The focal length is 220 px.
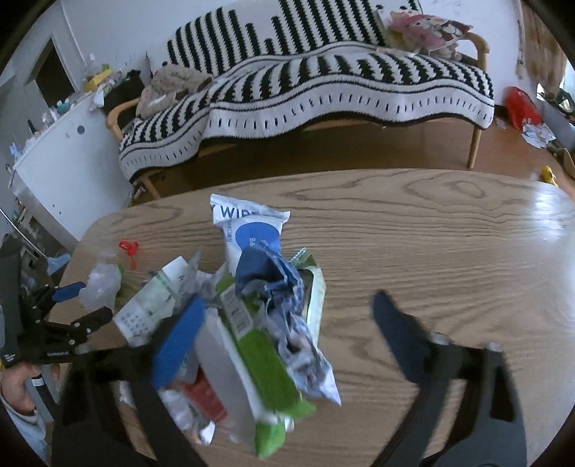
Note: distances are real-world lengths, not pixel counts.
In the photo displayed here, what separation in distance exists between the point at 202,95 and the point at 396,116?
2.312 ft

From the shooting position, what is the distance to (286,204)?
0.860 feet

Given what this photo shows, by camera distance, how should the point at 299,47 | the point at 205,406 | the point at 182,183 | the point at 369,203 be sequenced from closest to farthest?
the point at 205,406 → the point at 369,203 → the point at 299,47 → the point at 182,183

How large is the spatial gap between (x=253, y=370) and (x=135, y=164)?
1039 millimetres

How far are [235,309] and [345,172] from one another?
0.703ft

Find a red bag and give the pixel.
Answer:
(521, 108)

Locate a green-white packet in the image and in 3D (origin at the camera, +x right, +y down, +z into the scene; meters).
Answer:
(259, 359), at (-0.016, 0.069, 0.108)

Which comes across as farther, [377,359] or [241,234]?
[241,234]

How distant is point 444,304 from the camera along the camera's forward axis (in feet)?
0.49

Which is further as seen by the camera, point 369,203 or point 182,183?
point 182,183

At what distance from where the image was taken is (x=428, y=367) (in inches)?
2.14

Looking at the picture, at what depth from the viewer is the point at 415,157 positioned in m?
0.93

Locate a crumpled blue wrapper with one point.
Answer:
[273, 284]

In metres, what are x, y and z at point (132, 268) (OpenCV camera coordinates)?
(-0.239, 0.050, 0.274)

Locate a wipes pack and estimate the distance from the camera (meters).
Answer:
(252, 230), 0.200 meters

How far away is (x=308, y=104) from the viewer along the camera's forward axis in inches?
23.63

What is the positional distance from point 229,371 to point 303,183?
228 mm

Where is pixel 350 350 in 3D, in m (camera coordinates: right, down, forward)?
(0.049, 0.091, 0.154)

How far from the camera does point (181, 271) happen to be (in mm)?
199

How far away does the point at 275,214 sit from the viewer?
9.10 inches

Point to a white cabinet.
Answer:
(65,162)

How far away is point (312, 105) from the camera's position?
23.75 inches
